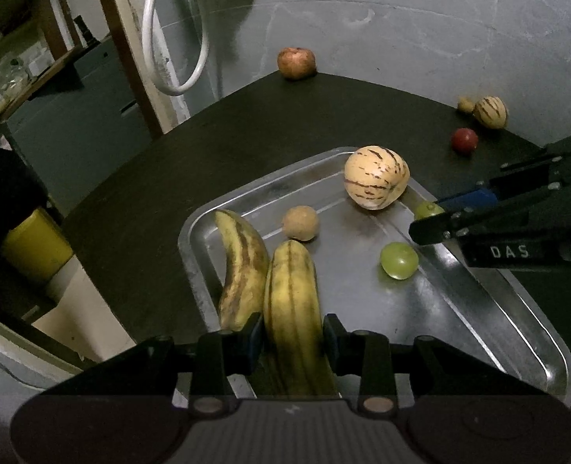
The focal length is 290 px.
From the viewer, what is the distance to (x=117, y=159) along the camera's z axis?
0.918m

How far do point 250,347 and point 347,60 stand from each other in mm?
478

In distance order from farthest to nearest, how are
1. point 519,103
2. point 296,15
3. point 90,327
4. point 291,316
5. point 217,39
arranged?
point 90,327, point 217,39, point 296,15, point 519,103, point 291,316

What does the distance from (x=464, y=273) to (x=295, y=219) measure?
137 mm

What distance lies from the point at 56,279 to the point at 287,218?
1.630 m

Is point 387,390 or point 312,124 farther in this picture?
point 312,124

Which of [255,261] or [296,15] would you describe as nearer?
[255,261]

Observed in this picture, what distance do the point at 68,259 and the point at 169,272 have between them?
152.7 cm

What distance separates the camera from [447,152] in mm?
288

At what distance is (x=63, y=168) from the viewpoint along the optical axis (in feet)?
2.450

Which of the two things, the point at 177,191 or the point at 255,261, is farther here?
the point at 177,191

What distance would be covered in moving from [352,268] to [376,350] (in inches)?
4.89

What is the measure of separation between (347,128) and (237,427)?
13.35 inches

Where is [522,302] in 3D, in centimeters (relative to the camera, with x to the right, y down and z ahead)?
(17.1, 4.8, 15.3)

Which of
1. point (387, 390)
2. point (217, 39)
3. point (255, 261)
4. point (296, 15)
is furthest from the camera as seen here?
point (217, 39)

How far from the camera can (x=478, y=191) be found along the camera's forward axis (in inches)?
6.15

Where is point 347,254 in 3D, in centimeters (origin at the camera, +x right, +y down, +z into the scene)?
(4.7, 1.7, 21.7)

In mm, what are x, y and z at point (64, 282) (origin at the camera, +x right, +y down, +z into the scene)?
(-1176, 245, 1190)

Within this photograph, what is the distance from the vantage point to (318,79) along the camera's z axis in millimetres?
447

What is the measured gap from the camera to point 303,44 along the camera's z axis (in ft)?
1.468

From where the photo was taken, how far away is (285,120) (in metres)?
0.359

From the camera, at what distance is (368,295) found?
0.193 m

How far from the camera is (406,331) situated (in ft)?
0.565
